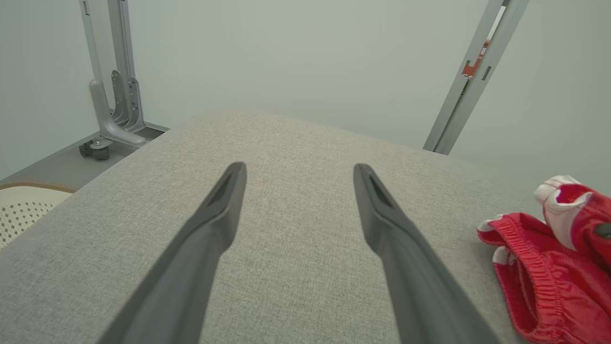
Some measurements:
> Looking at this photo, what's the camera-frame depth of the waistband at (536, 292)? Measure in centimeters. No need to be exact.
Roughly 21 centimeters from the viewpoint.
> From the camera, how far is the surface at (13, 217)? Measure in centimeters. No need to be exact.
I'd say 52 centimeters.
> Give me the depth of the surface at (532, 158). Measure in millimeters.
It's 754 millimeters away.
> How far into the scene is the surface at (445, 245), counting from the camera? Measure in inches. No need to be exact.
Estimated at 11 inches.
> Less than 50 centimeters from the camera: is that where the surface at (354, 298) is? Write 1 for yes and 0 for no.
1
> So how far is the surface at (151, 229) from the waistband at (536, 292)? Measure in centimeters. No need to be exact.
They're about 32 centimeters apart.
